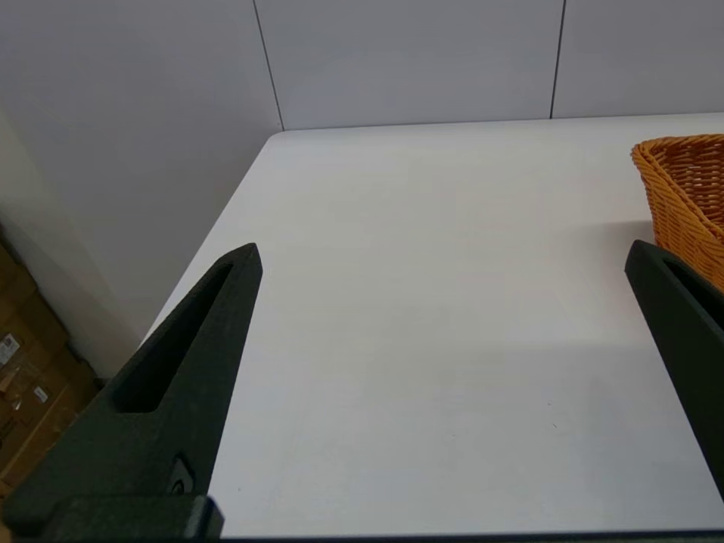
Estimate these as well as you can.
Query: I want to know how far point [44, 46] is from the camera. Use cm.
Result: approximately 69 centimeters
Query: How far off is point [713, 46] from whoever took this picture in cm?
Result: approximately 59 centimeters
Query: How far into the scene is point [85, 161], counting from the camera in cm?
Result: approximately 79 centimeters
Query: Point [464, 252] and point [97, 113]: which is further from the camera?
Result: point [97, 113]
Query: Need the farther of point [345, 75] and point [327, 329] from the camera.
Result: point [345, 75]
Query: Give the 3D distance separating point [97, 113] and point [44, 46]. Use cm.
Result: approximately 9 centimeters
